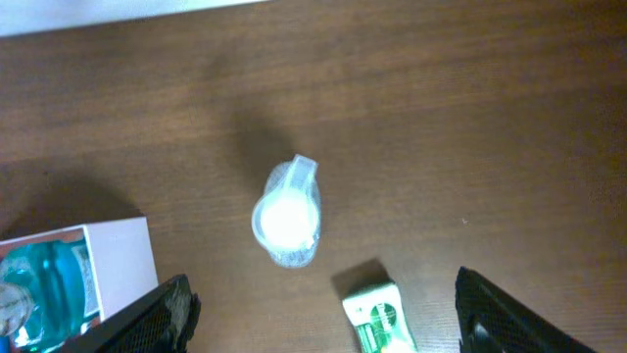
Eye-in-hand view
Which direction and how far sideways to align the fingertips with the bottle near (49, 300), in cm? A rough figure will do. 18 cm to the left.
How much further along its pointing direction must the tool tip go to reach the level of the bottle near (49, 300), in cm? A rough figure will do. 9 cm.
